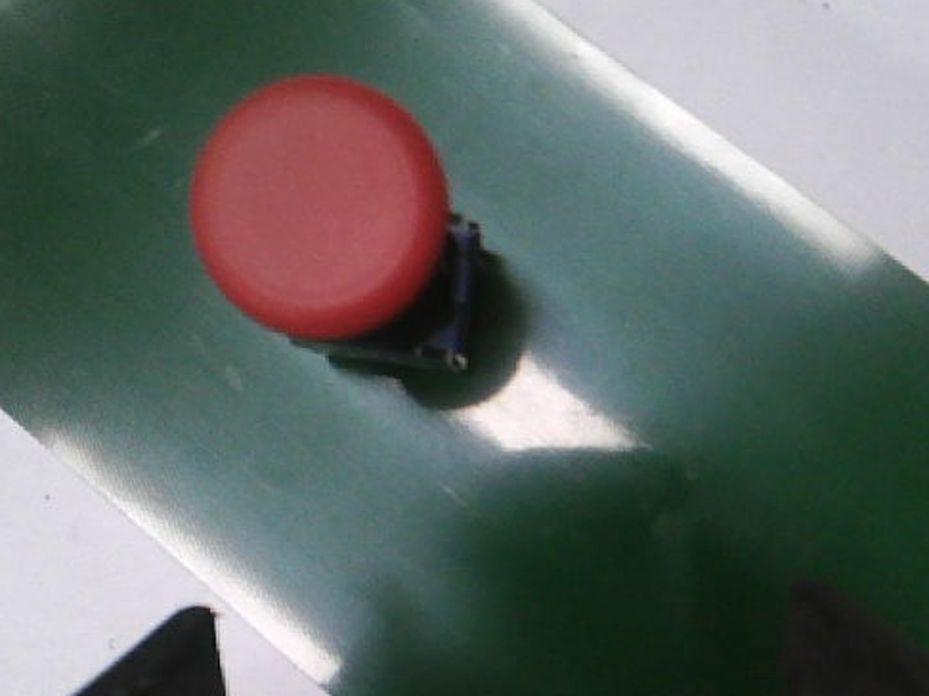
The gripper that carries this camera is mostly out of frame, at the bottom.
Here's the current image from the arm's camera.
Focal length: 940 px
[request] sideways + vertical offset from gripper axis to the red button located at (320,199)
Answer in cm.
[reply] 2.4 left, 5.5 up
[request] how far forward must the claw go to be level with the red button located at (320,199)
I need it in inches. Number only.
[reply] 0.5
